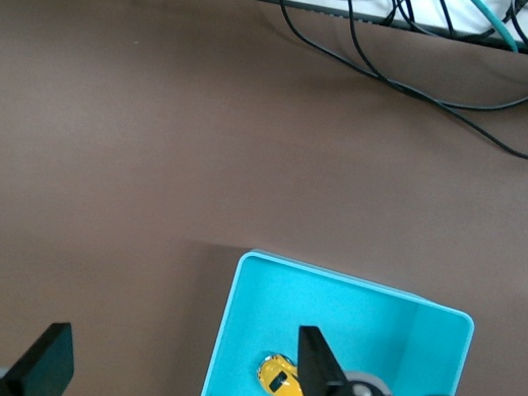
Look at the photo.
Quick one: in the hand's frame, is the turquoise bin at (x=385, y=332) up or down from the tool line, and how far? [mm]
down by 152 mm

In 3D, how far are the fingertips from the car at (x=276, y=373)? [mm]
approximately 359 mm

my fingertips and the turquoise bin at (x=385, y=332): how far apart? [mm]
approximately 411 mm

